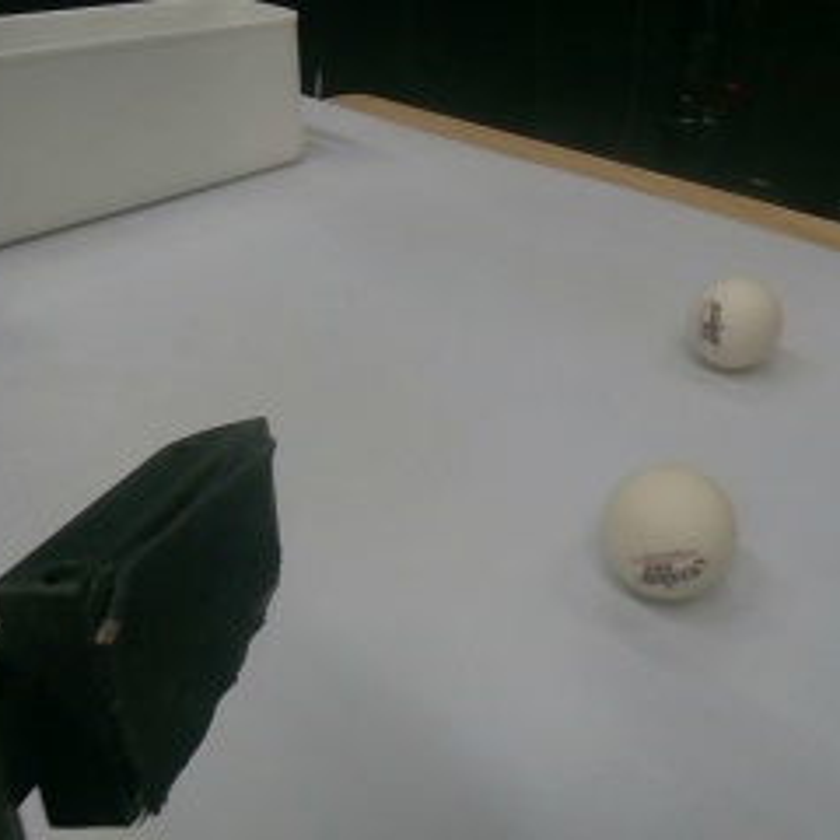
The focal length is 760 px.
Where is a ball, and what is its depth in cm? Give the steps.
Location: (666, 516)
Edge pixels: (607, 532), (736, 532)
Size in the image = 736 - 607 = 129 px
Physical size ≈ 3.7 cm
Distance = focal length × physical size / size in the image = 760 × 3.7 / 129 = 21.8 cm
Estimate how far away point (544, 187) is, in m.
0.517
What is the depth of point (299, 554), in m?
0.245
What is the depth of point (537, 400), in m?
0.318
